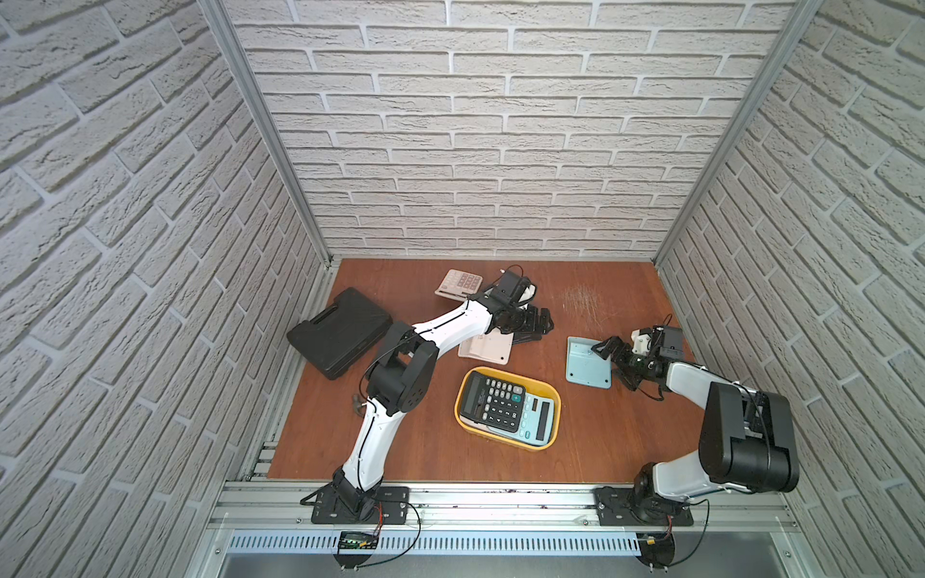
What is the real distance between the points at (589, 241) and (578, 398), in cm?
55.2
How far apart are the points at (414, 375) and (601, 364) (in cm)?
60.4
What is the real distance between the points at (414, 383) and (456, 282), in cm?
61.8
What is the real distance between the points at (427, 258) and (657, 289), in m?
0.791
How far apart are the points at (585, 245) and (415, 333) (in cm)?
84.4
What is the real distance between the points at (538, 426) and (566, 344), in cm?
26.3
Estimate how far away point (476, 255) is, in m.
1.247
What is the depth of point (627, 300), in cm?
112.6
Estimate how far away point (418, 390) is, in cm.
55.3
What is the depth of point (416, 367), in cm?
54.9
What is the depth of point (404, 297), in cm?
112.5
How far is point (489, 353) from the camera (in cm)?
96.7
